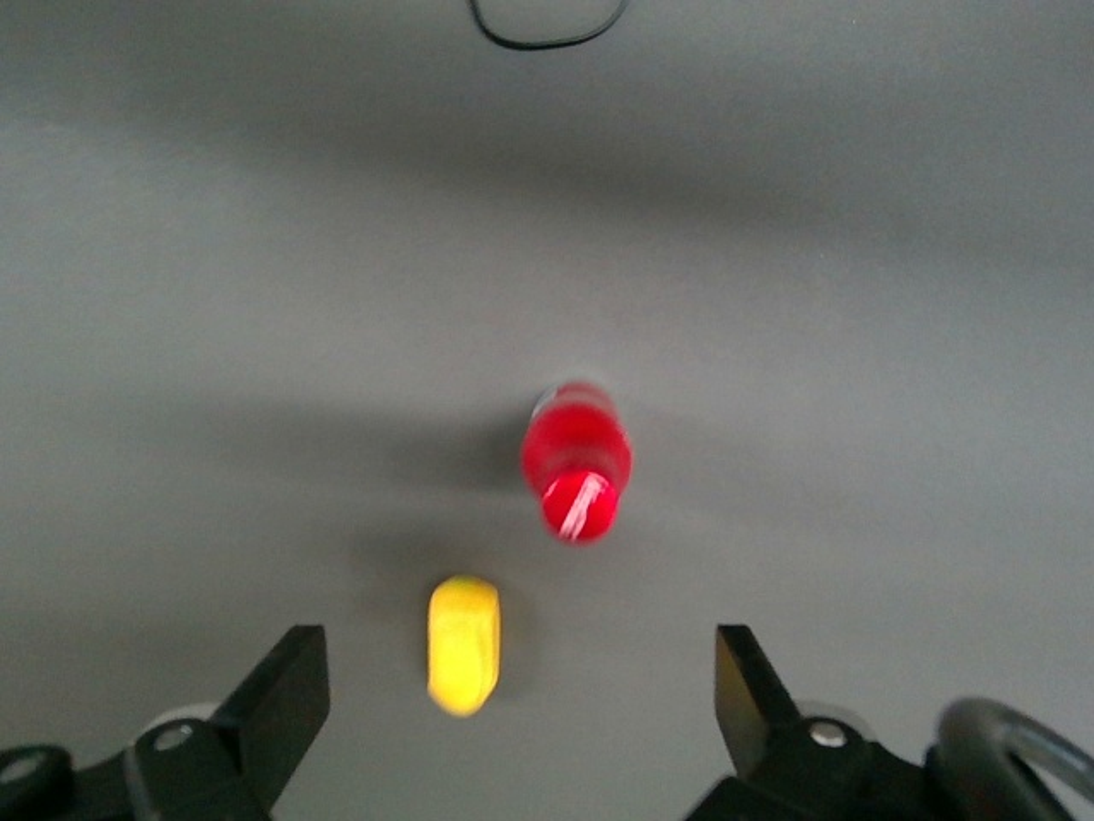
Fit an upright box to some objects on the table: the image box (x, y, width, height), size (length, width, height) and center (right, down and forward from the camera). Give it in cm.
yellow block: [427, 576, 74, 141]; [7.5, 4.1, 3.9]; [-5.0, 14.2, 40.4] cm

